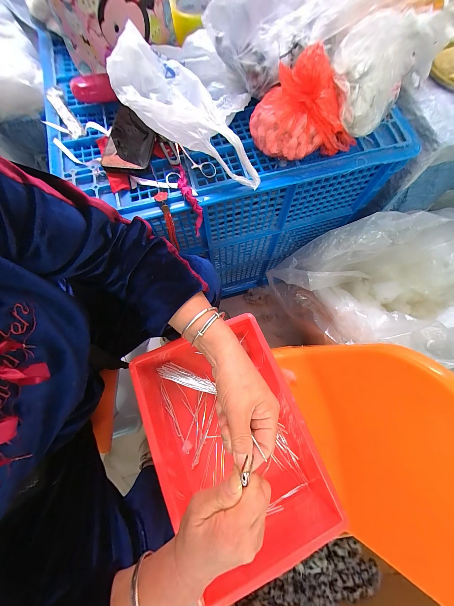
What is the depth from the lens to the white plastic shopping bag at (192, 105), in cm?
36.0
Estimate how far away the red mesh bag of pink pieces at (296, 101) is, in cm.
34.6
